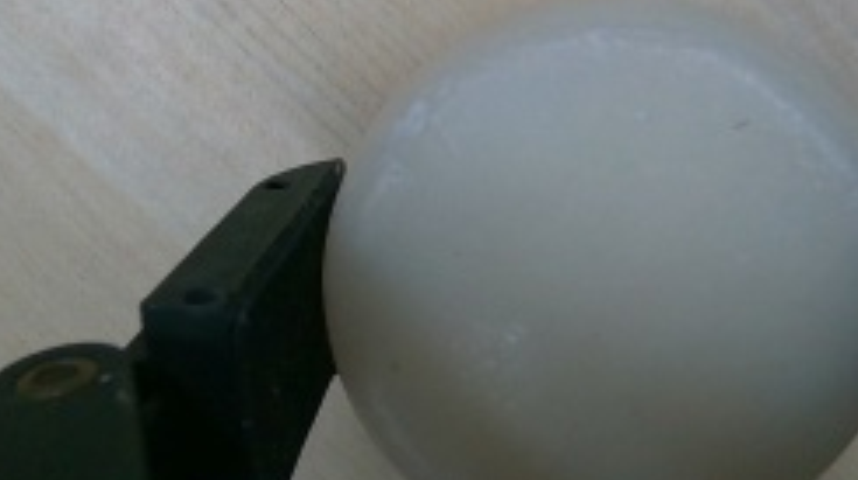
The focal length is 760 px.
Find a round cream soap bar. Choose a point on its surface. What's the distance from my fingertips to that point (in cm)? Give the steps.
Where the fingertips would meet: at (594, 208), depth: about 11.2 cm
Round cream soap bar: at (614, 261), depth: about 7.5 cm
Forward = object depth - fingertip depth = 7.5 - 11.2 = -3.7 cm
Right of the fingertips: about -0.1 cm
Down from the fingertips: about 0.3 cm
Straight-line distance = sqrt(forward^2 + right^2 + down^2) = sqrt((-3.7)^2 + (-0.1)^2 + 0.3^2) = 3.7 cm
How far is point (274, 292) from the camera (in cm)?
7.1
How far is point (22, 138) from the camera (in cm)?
12.1
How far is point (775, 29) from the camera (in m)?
0.12
